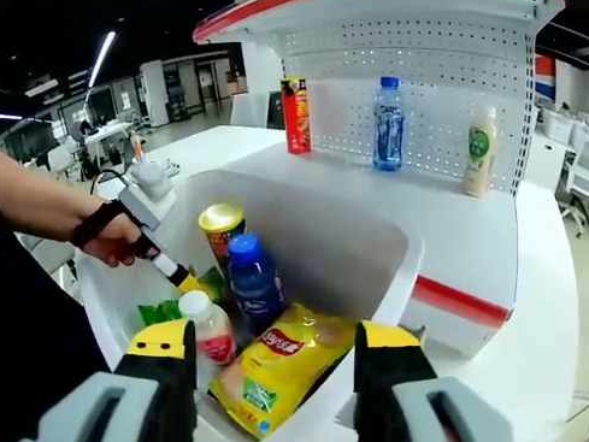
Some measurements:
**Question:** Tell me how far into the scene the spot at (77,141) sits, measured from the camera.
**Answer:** 4.144 m.

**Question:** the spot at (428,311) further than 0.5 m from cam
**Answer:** No.

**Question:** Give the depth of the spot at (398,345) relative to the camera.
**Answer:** 0.082 m, roughly.

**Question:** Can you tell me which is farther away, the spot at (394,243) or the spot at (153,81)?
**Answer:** The spot at (153,81) is further.

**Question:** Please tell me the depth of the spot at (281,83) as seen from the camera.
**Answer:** Its depth is about 0.589 m.

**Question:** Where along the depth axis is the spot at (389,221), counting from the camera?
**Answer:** Around 0.275 m.

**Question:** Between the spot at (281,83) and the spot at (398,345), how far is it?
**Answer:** The distance is about 0.651 m.

